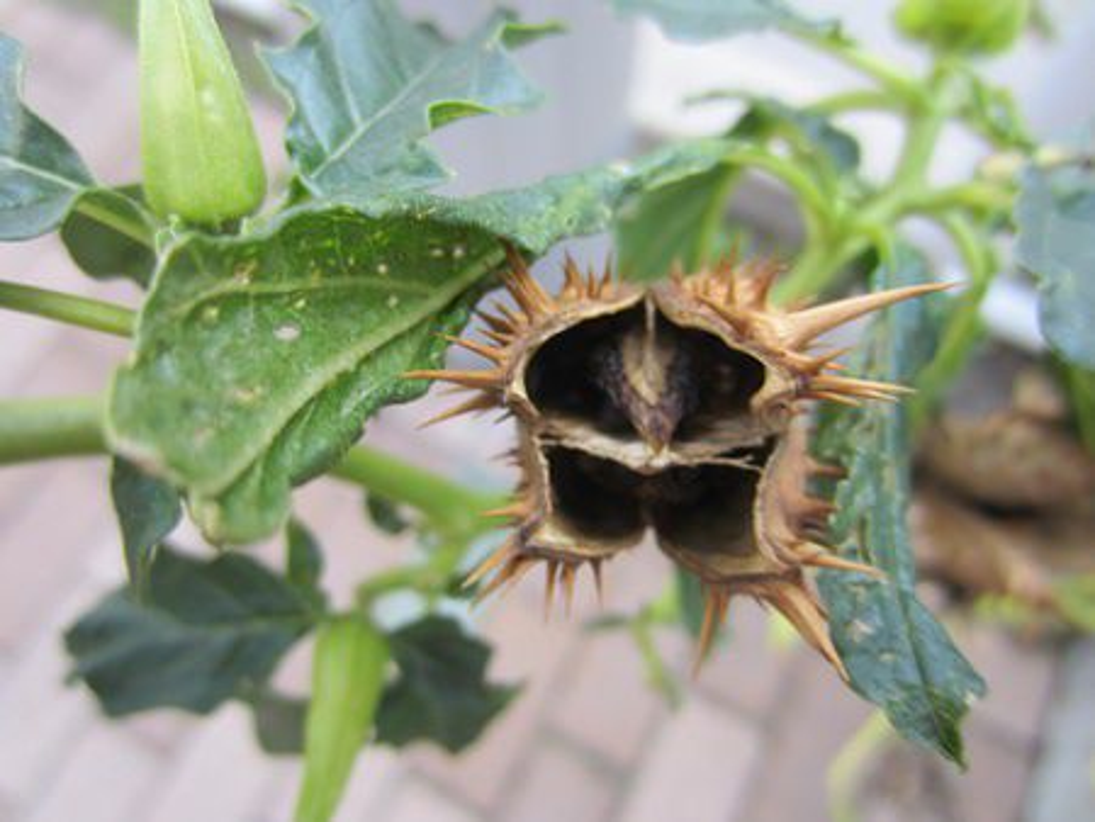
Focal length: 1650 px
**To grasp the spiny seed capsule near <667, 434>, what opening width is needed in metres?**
approx. 0.047 meters

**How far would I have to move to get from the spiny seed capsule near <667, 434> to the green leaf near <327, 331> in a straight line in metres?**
approx. 0.035 meters

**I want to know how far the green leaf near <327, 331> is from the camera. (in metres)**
approx. 0.163 meters

